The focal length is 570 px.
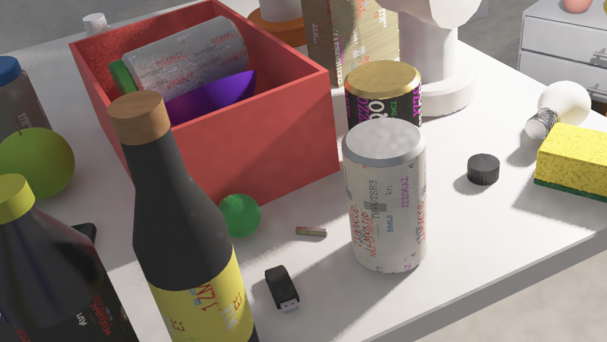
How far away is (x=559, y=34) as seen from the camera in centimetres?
141.8

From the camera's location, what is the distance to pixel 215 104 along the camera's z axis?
1.930ft

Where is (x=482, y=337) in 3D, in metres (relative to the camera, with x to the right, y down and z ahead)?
(0.394, 0.365, 1.265)

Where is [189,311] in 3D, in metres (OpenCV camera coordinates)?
(-0.073, 0.090, 0.365)

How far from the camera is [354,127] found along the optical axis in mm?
465

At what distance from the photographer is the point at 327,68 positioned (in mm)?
776

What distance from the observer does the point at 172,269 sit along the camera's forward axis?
1.124 feet

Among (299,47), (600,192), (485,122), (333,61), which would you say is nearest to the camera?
(600,192)

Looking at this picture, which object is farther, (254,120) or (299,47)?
(299,47)

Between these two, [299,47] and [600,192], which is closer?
[600,192]

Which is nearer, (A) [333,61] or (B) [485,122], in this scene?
(B) [485,122]

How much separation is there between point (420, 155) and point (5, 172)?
444 millimetres

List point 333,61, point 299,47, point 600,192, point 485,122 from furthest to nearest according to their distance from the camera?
1. point 299,47
2. point 333,61
3. point 485,122
4. point 600,192

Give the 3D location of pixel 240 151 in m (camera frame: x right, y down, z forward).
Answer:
(-0.061, -0.019, 0.549)

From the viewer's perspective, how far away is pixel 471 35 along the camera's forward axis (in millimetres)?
2494

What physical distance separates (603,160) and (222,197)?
355mm

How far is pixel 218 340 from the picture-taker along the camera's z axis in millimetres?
386

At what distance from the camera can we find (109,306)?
368mm

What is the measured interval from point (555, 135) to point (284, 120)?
0.263 meters

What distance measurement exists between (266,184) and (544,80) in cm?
116.8

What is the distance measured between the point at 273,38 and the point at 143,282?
0.970 ft

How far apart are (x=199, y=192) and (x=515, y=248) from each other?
29.7cm

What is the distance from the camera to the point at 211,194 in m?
0.556
